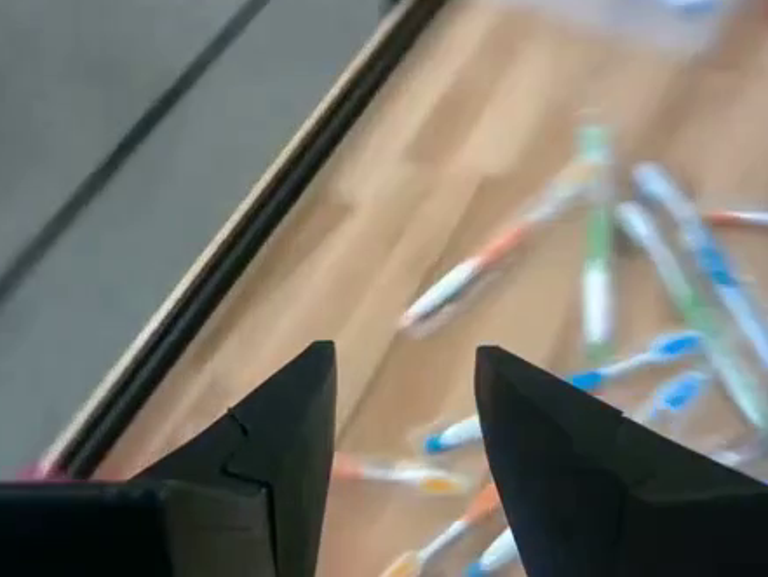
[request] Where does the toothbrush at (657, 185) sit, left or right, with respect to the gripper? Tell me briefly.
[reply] Looks like right.
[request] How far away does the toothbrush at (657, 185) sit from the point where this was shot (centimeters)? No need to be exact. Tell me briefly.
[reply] 40 cm or so.
